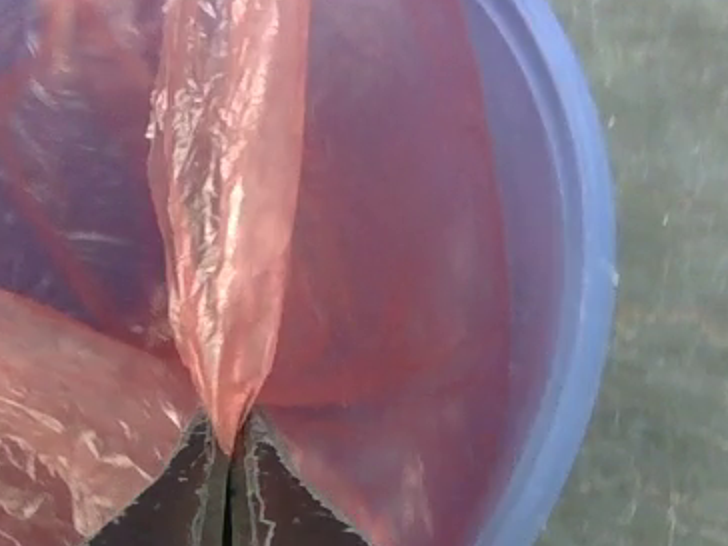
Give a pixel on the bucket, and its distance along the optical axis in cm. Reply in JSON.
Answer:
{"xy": [577, 245], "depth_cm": 16.9}

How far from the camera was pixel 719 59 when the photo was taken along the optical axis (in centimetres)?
49.8

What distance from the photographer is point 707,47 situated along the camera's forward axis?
501 millimetres

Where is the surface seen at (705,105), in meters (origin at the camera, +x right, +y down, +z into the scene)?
(0.175, -0.087, 0.488)

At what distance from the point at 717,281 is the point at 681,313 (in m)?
0.024

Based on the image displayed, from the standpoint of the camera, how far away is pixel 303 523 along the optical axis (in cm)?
9.0

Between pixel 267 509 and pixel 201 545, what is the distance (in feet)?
0.036

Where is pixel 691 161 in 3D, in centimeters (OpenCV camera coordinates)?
(16.5, -5.6, 47.5)

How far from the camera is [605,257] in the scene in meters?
0.166

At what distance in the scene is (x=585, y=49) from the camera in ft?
1.667

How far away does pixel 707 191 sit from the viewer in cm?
46.8

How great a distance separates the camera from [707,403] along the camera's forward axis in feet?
1.395

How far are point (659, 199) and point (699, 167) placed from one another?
27 millimetres

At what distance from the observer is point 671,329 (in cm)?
44.1
